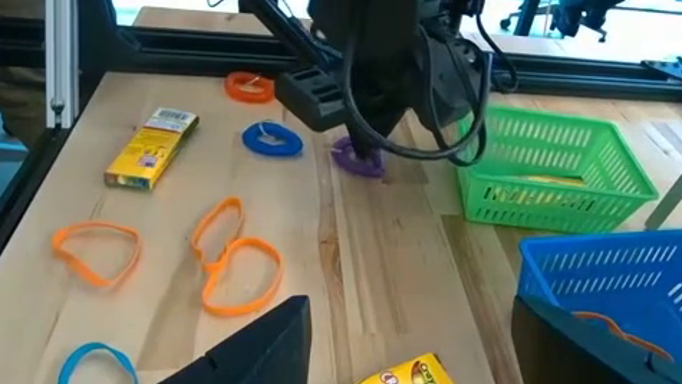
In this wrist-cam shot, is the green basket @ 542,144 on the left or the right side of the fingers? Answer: right
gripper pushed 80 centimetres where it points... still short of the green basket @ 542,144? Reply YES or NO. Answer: NO.
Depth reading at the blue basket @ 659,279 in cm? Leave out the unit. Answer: 35.2
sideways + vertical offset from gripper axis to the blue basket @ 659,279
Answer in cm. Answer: right 20.5 and down 10.3
